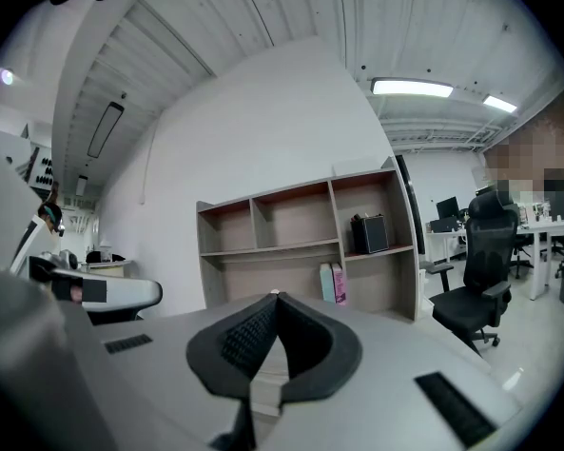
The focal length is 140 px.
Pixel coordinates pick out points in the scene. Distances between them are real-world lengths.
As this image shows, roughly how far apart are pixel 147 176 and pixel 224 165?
3.575ft

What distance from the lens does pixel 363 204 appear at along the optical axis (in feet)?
1.846

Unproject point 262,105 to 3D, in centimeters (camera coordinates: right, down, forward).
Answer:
(-12.3, -77.2, 75.9)

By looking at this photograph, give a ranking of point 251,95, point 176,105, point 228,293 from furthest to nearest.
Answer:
point 176,105 → point 251,95 → point 228,293

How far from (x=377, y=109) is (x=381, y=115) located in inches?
7.81

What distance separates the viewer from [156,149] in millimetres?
1112

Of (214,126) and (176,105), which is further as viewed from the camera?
(176,105)

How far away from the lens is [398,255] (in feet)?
1.641

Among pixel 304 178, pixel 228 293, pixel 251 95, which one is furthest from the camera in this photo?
pixel 251 95

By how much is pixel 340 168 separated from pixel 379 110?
7.288 ft

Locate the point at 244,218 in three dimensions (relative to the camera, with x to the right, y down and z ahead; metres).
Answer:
(-0.188, -0.036, 0.715)

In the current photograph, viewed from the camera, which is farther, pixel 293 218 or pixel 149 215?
pixel 149 215

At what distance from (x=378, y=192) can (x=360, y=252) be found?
28.2 cm

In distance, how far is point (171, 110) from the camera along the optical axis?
114.6 cm

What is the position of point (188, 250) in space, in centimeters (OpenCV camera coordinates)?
(-59.7, 16.4, 82.0)

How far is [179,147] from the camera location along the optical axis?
968 mm

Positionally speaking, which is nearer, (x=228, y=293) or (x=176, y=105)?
(x=228, y=293)

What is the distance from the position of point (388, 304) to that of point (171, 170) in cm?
163.8

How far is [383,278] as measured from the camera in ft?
1.684

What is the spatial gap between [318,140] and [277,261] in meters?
0.617

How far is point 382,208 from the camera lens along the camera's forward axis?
538mm

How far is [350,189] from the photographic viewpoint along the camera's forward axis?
1.909ft

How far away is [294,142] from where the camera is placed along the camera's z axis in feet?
2.211
